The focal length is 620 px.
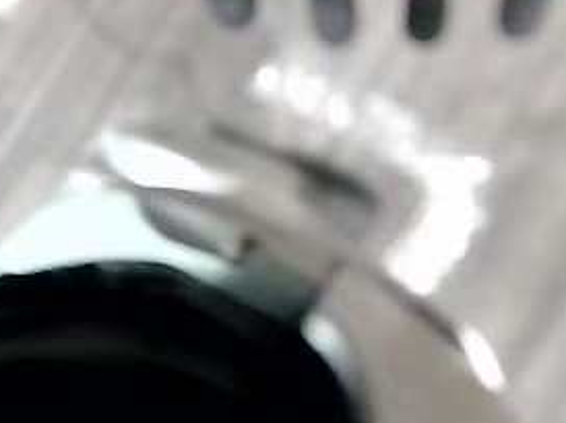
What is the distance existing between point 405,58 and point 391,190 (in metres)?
0.127

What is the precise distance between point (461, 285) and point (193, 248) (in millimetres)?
432

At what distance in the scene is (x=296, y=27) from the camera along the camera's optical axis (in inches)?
22.98

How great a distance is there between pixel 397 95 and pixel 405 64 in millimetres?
31

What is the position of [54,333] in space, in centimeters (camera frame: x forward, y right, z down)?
(16.6, -5.5, 3.0)

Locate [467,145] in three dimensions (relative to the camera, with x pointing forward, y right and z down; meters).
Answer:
(0.578, 0.179, -0.063)

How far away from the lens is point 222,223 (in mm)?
218

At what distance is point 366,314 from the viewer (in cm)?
19.4

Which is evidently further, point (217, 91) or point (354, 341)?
point (217, 91)

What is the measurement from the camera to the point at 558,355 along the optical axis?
586 mm

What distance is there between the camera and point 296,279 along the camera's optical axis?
7.81 inches

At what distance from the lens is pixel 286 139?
594 millimetres

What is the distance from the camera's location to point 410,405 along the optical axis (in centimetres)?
16.9

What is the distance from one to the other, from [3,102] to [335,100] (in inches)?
12.75

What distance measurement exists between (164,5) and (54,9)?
10.7 centimetres

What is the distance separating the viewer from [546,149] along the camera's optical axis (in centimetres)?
56.8

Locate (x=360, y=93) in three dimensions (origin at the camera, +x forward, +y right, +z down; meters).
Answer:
(0.582, 0.076, -0.112)

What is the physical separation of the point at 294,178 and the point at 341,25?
373 mm

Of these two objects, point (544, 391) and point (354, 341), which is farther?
point (544, 391)

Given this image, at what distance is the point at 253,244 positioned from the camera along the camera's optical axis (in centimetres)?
21.1
